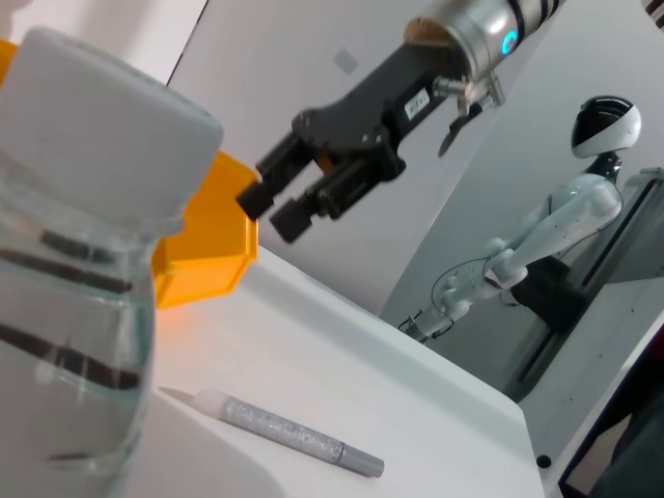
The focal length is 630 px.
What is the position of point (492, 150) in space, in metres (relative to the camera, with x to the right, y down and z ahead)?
(0.599, -0.361, 2.271)

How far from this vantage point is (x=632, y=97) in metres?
2.16

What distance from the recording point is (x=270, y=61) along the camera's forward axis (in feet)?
2.71

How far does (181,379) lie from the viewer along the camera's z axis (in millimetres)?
402

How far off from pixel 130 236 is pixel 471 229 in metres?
2.29

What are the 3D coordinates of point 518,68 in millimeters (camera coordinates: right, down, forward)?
(239, -226, 787)

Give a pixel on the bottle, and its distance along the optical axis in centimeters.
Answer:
(73, 312), 9.6 centimeters

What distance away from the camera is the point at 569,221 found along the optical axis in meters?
1.83

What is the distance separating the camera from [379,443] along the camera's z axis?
46.8 centimetres

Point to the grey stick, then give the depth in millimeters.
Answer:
[281,430], 393 millimeters

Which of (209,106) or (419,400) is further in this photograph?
(209,106)

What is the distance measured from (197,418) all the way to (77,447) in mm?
280

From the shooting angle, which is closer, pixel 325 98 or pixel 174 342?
pixel 174 342

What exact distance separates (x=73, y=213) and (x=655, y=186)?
2055 millimetres

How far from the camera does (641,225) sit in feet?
6.17

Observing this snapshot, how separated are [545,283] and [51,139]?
2013 mm

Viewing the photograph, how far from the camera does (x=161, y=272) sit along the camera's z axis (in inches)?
15.48

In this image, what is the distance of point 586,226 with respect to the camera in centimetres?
181.8

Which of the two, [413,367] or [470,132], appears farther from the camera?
[470,132]
